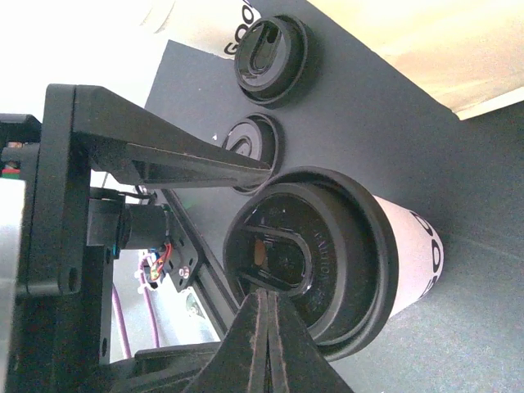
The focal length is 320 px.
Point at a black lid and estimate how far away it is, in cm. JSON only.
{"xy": [272, 53], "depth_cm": 29.8}
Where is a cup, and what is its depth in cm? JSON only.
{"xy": [211, 26], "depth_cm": 32.4}
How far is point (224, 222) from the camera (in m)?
0.377
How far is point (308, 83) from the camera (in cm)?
30.3
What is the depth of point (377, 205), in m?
0.129
